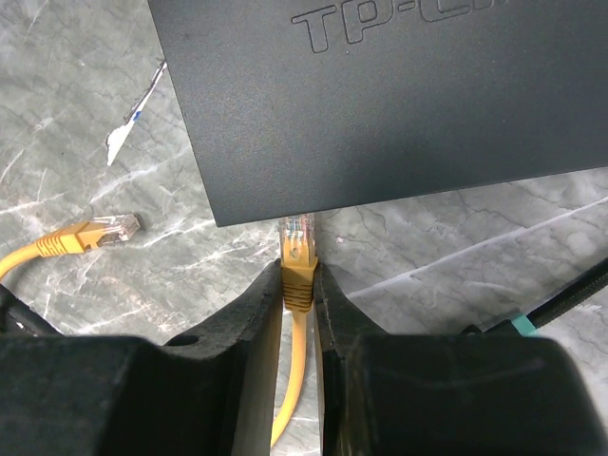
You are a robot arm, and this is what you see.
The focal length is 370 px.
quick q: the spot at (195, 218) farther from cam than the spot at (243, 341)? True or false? True.
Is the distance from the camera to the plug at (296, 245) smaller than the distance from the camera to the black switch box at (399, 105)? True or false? False.
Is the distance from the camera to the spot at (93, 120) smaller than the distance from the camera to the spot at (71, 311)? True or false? True.
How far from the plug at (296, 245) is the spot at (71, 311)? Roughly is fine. 0.14 metres.
